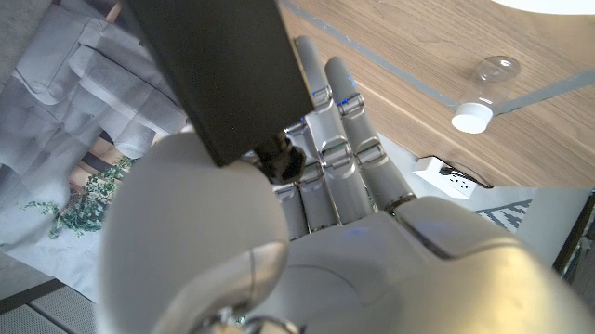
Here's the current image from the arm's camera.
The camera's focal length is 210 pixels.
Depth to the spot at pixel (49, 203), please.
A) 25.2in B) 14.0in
A
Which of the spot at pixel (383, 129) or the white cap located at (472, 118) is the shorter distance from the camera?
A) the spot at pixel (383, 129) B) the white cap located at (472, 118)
B
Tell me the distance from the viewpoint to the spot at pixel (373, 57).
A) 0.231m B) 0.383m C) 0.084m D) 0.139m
B
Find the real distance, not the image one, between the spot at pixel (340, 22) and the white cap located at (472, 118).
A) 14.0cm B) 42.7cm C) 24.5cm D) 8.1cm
C
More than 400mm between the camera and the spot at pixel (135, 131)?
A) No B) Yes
B
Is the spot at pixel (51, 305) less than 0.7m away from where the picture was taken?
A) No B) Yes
A
